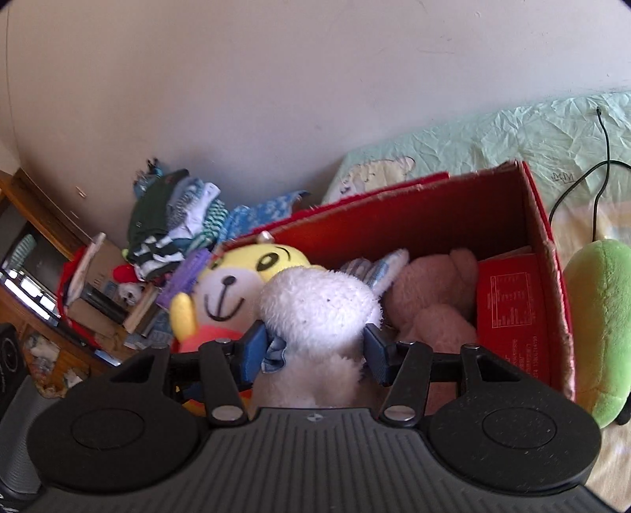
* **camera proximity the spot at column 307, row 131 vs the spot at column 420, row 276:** spot at column 420, row 276
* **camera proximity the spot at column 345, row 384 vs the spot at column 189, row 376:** spot at column 189, row 376
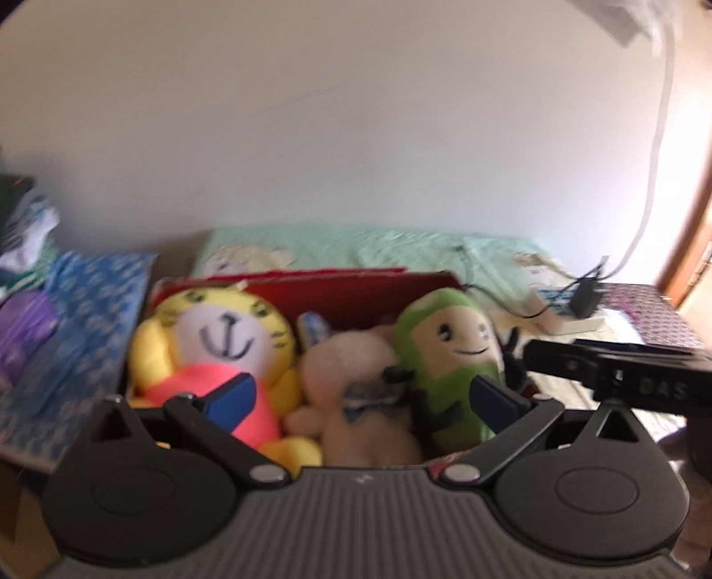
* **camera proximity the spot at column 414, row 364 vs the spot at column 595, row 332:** spot at column 414, row 364
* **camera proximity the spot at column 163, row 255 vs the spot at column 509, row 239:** spot at column 163, row 255
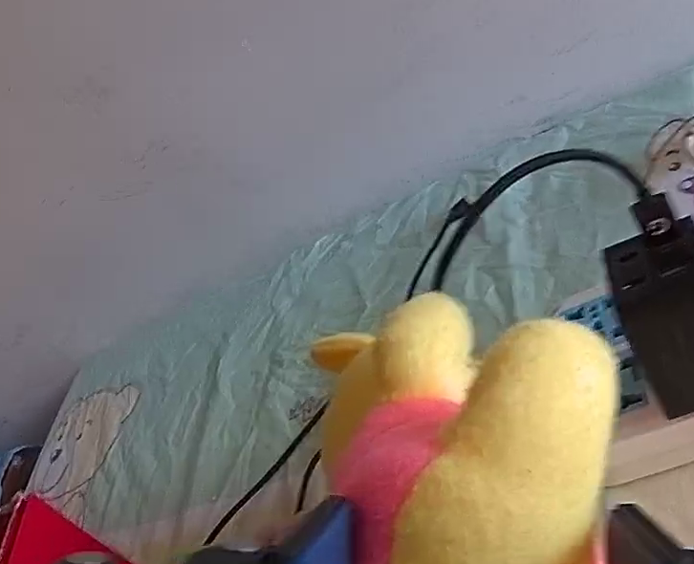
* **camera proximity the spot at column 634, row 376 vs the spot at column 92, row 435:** spot at column 634, row 376
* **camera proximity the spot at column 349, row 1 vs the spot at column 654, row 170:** spot at column 654, row 170
